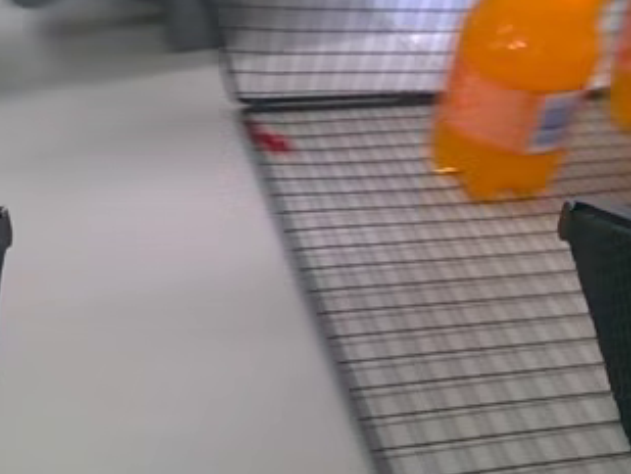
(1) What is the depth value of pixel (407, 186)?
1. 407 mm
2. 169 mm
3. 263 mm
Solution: 1. 407 mm
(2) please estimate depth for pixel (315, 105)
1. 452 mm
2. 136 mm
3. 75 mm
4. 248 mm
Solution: 1. 452 mm
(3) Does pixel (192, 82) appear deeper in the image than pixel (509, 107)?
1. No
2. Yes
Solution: 2. Yes
